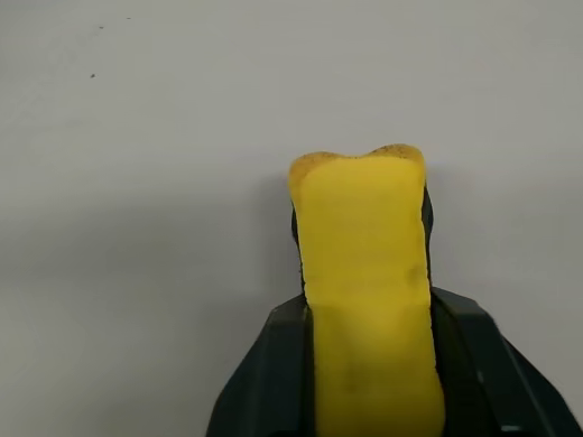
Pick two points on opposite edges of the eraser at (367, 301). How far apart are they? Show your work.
Actual size ~ 2.3 cm
Endpoints: (309, 306), (429, 296)
Size in pixels = sqrt((429 - 309)**2 + (306 - 296)**2) = 120 px
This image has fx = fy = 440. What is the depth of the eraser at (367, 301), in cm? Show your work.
Depth = focal length * actual size / size in pixels = 440 * 2.3 / 120 = 8.4 cm
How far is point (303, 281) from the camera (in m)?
0.092
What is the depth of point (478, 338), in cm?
7.2
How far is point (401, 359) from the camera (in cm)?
8.0
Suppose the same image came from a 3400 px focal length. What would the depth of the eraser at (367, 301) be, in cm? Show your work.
Depth = focal length * actual size / size in pixels = 3400 * 2.3 / 120 = 65.2 cm
